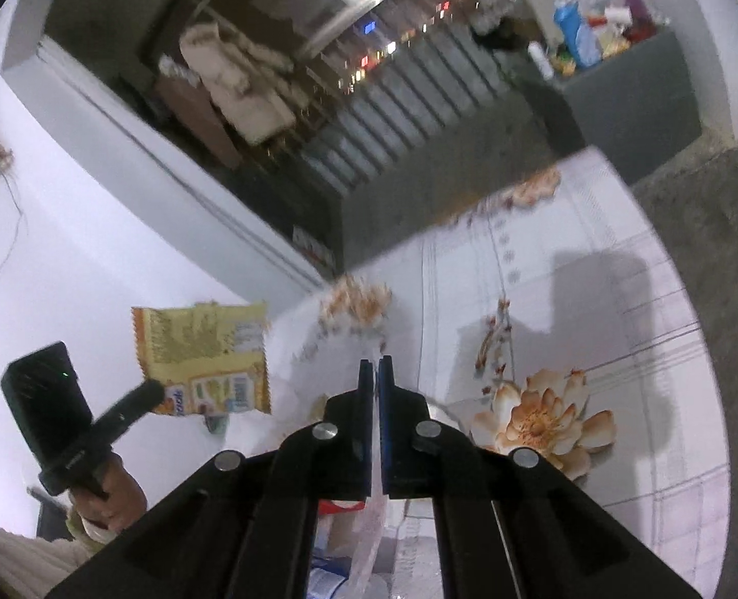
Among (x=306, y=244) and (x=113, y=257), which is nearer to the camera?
(x=113, y=257)

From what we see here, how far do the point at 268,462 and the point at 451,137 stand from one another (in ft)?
6.985

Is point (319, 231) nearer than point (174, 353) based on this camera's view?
No

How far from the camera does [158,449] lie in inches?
47.13

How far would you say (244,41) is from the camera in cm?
139.9

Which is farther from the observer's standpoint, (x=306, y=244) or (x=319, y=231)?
(x=319, y=231)

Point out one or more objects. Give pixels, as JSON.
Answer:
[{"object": "clear plastic bag", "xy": [371, 532]}]

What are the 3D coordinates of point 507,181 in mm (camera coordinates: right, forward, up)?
(586, 1175, 498)

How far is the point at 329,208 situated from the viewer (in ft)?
8.347

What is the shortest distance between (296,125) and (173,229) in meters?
1.398

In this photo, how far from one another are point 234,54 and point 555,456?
2.091 meters

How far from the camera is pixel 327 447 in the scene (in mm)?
76

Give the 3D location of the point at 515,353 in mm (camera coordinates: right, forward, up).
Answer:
(123, 241, -46)

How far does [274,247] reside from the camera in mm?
1478

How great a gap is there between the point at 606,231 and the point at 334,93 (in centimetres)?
223.1

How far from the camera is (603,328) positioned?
19.1cm

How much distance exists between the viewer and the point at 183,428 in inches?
52.97

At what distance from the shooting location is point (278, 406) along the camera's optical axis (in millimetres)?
461
